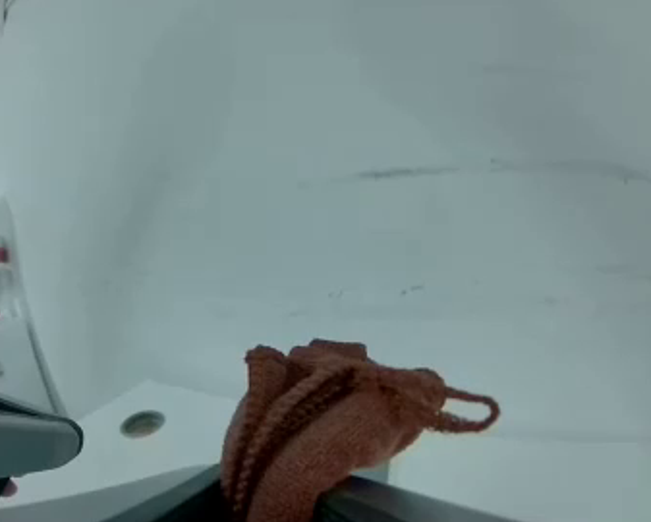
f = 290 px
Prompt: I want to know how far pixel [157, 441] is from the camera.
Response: About 28.3 cm from the camera.

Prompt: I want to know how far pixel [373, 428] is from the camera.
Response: About 7.8 cm from the camera.

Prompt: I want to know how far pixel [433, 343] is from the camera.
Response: About 33.1 cm from the camera.

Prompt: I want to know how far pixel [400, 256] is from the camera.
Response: About 33.8 cm from the camera.

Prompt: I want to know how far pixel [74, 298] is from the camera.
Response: About 55.3 cm from the camera.

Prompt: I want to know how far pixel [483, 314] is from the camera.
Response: About 31.3 cm from the camera.

